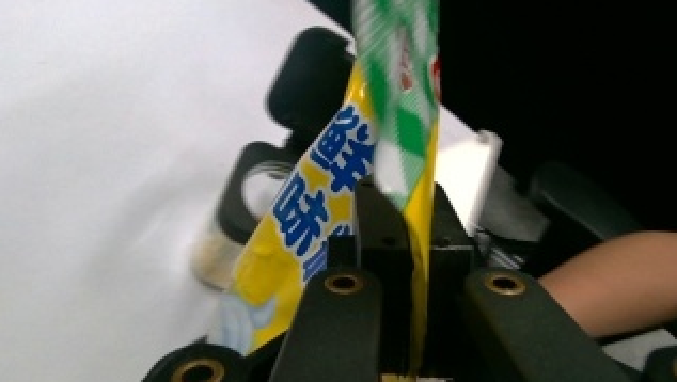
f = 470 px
Is pixel (558, 205) farther from the camera than pixel (176, 197)?
a: Yes
b: No
Answer:
a
Find the real distance, not the image one, between pixel (660, 287) and pixel (558, 205).
a: 11.8 cm
b: 5.6 cm
c: 52.9 cm
d: 25.0 cm
Answer:
a
what is distance of pixel (660, 287) to the camera
a: 53.1 cm
b: 37.6 cm
Answer:
b
what depth is pixel (48, 176) at
a: 31.6 cm
b: 15.0 cm
c: 7.1 cm
Answer:
a
What is the distance between the camera and pixel (263, 201)?
a: 14.1 cm
b: 125.5 cm
c: 29.2 cm
d: 60.6 cm
Answer:
c
Please give distance of pixel (48, 176) from pixel (505, 321).
a: 33.5 cm
b: 20.2 cm
c: 55.4 cm
d: 91.9 cm
Answer:
a
Tell me which of pixel (101, 103) and pixel (505, 321) is more distant from the lens.
a: pixel (101, 103)
b: pixel (505, 321)
Answer:
a
